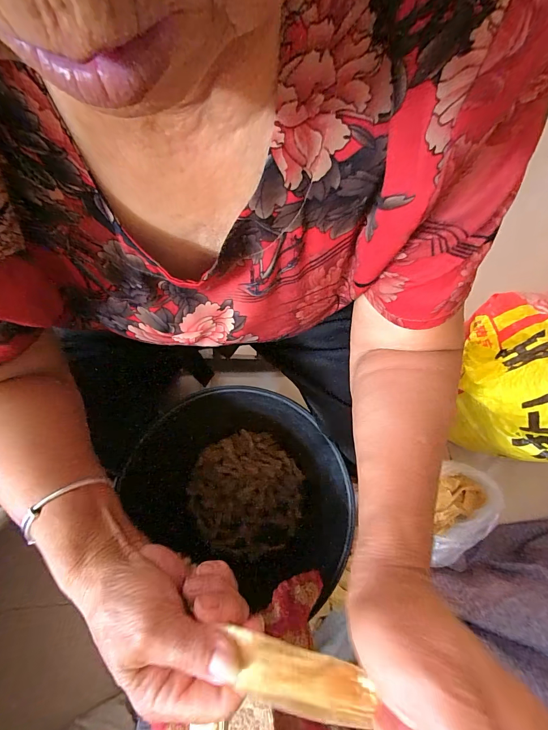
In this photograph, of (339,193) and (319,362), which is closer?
(339,193)

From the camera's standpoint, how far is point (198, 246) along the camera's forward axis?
0.23 metres

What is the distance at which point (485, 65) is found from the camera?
0.13m

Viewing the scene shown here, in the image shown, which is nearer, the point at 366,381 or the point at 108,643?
the point at 108,643

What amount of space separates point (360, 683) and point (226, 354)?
69.2 cm

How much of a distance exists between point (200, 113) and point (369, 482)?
237mm

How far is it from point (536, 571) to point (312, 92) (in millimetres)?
868

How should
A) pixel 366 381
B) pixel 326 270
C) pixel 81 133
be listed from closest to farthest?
pixel 81 133, pixel 326 270, pixel 366 381

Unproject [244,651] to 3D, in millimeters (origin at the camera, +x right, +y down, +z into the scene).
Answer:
(-16, 154, 168)

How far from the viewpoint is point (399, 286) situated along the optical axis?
0.24 meters

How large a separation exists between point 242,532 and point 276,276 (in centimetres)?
62.4

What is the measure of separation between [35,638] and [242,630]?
965 millimetres

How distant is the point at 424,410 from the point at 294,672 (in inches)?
7.19

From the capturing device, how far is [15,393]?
25.7cm

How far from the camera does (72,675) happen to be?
2.555 feet

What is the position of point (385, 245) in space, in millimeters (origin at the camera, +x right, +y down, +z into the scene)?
(65, -70, 195)

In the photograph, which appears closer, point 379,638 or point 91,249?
point 379,638

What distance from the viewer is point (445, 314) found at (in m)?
0.26

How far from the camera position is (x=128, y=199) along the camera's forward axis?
190 millimetres

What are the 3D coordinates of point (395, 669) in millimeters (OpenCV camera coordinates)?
(52, 130, 133)

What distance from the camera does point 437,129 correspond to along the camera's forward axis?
14.6 cm

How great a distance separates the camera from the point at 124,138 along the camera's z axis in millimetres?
165

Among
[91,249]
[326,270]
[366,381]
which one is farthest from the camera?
[366,381]
